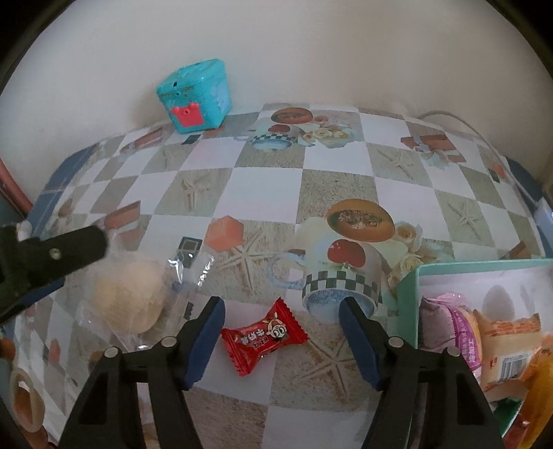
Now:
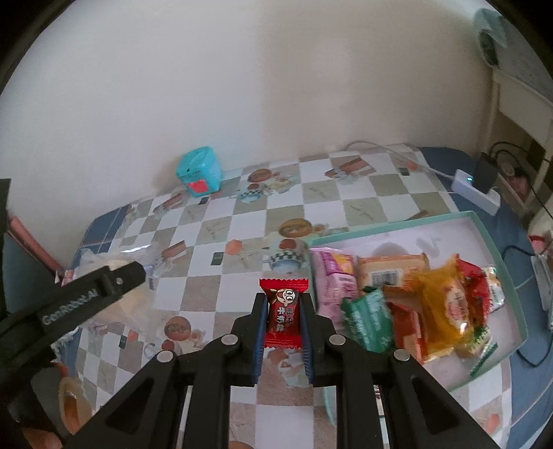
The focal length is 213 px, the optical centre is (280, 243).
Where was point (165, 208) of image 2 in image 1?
[135, 146]
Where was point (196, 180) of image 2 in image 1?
[186, 104]
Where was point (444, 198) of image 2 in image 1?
[533, 229]
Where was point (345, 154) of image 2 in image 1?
[424, 123]
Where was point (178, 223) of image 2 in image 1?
[143, 171]
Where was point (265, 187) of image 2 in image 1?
[302, 134]
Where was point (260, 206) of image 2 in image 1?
[289, 161]
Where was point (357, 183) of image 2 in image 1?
[448, 170]
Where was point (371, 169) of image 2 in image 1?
[460, 156]
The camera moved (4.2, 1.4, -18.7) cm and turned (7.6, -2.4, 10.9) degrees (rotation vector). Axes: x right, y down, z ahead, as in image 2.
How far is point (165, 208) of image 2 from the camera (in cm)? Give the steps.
Same point in image 1: (135, 146)
Lens distortion: too large to triangulate
Estimated depth ≈ 47.4 cm
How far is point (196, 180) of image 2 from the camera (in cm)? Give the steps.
Same point in image 1: (186, 104)
Lens distortion: too large to triangulate
Estimated depth ≈ 41.4 cm
